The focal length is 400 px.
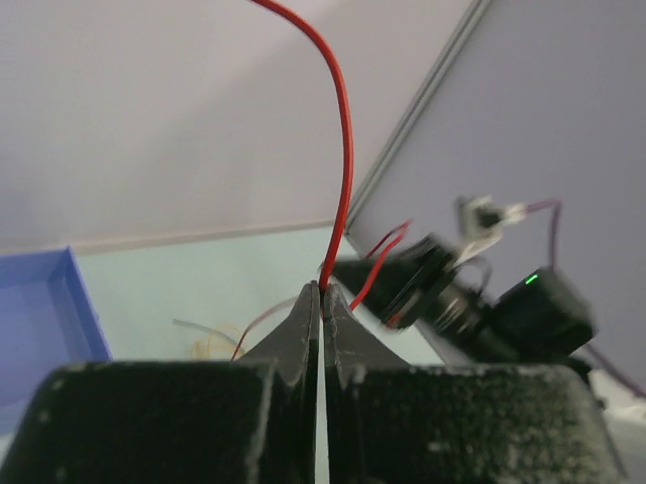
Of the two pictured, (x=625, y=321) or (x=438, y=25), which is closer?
(x=625, y=321)

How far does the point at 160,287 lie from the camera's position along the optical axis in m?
0.696

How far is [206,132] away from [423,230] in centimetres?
56.1

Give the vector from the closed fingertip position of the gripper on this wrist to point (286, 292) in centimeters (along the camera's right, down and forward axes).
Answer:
(-8.2, 8.2, 67.3)

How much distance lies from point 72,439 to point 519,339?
38.6 centimetres

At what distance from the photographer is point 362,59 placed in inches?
29.25

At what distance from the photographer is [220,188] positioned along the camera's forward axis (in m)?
0.781

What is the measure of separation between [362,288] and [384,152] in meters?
0.670

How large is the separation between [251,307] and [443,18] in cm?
68.5

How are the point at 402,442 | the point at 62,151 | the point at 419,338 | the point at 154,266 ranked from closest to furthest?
the point at 402,442
the point at 62,151
the point at 154,266
the point at 419,338

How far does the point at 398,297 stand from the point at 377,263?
41 mm

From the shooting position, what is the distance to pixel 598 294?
72.0 centimetres

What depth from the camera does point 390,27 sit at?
722 mm

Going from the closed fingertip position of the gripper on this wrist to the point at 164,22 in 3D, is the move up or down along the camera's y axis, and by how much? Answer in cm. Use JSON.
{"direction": "up", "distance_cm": 30.7}

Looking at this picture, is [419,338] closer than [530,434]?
No

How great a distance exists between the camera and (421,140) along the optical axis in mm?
948

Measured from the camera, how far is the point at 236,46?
1.928 feet

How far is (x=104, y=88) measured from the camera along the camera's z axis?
0.527m

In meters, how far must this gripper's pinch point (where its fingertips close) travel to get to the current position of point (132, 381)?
0.117

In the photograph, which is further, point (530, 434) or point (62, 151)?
point (62, 151)

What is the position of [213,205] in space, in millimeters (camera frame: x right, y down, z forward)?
(-231, -82, 806)

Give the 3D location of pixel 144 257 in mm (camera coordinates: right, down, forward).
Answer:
(-336, 23, 727)

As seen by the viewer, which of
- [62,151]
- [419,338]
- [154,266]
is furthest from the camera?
[419,338]

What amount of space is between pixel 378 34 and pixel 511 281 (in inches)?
22.19

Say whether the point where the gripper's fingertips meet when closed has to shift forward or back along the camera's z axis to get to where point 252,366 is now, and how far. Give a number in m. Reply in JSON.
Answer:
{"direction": "back", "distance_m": 0.114}

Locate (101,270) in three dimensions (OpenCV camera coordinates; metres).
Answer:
(-0.384, 0.044, 0.667)

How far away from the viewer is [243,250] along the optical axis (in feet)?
2.808
